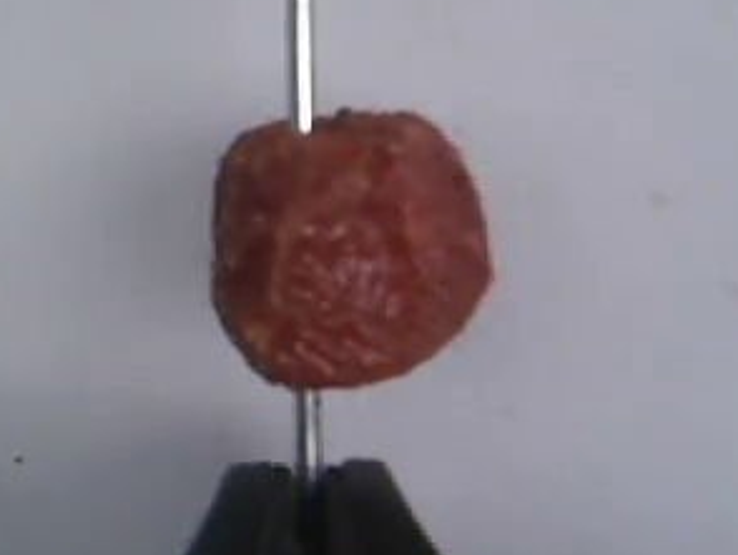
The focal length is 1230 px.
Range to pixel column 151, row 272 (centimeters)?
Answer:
15.7 centimetres
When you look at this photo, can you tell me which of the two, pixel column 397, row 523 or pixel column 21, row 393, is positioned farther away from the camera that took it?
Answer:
pixel column 21, row 393
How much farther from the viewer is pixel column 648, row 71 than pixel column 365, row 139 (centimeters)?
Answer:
2.2 centimetres
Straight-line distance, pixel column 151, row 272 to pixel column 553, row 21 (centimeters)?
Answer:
6.1 centimetres
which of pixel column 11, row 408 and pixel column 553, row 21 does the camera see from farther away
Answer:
pixel column 11, row 408
